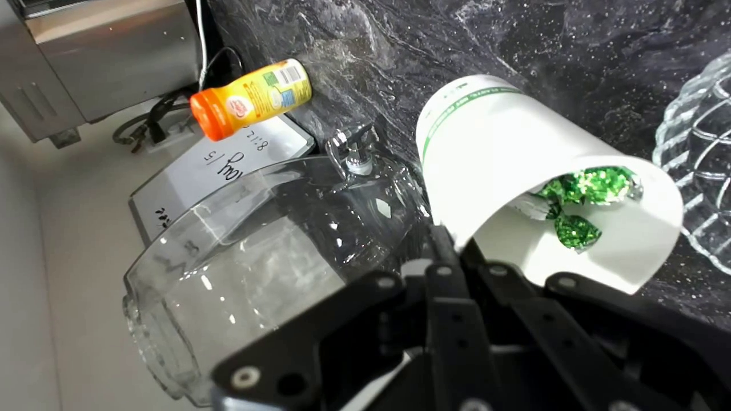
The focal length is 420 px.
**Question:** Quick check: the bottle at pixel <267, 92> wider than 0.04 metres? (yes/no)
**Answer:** Yes.

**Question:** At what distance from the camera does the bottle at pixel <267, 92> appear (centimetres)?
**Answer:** Approx. 62.2 centimetres.

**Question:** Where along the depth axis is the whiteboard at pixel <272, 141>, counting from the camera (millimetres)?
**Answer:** Approx. 794 millimetres.

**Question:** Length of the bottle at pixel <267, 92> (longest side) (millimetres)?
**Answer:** Approx. 174 millimetres.

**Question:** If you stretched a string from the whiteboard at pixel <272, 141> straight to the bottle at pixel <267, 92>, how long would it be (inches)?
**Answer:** Approx. 7.1 inches.

